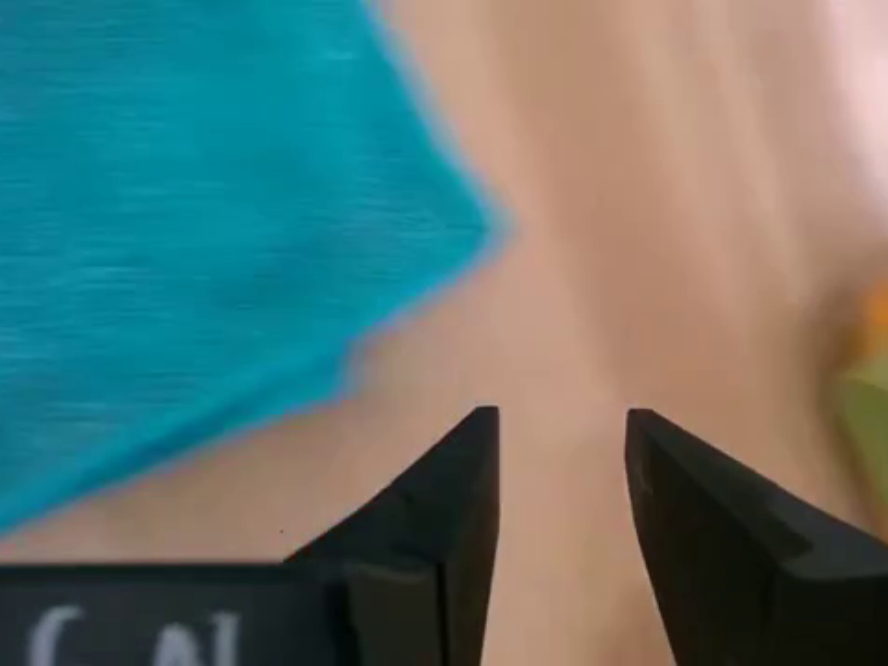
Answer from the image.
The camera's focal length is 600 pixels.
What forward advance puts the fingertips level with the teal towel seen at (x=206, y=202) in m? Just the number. 0.055
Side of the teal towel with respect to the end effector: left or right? left
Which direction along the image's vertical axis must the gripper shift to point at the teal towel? up
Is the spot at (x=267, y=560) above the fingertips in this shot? no
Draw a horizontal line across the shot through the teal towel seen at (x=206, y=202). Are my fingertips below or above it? below
